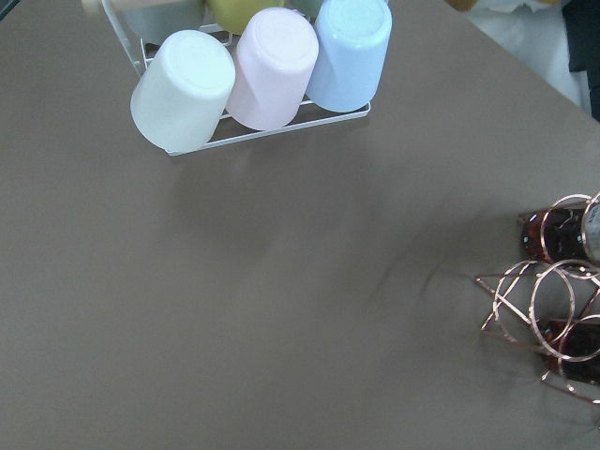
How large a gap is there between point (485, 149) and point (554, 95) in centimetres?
10.0

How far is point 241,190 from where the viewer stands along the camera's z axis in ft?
1.440

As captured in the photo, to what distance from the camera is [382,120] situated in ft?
1.486

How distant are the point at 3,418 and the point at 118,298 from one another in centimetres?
15.4

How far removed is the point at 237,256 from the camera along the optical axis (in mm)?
433

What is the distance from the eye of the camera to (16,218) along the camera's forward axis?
0.424 metres

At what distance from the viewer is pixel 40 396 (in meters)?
0.412

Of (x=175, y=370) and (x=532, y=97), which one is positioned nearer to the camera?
(x=175, y=370)

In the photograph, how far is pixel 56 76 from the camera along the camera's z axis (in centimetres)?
43.9

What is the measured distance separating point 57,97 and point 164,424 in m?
0.340

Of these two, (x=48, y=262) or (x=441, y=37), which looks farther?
(x=441, y=37)

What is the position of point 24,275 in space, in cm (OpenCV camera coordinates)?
(-26.6, 4.6, 42.0)

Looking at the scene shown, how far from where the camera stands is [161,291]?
1.398ft

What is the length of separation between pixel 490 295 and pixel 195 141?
1.067 ft

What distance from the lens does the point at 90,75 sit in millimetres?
440

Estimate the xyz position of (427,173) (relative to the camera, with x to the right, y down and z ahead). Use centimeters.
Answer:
(13.1, -5.6, 45.1)

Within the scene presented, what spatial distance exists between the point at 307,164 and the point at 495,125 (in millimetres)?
203

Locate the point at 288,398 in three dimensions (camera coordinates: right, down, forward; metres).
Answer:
(-0.012, 0.167, 0.425)

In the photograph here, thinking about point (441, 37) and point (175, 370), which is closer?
point (175, 370)

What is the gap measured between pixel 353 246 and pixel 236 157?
0.488 ft

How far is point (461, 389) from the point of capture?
0.435 metres
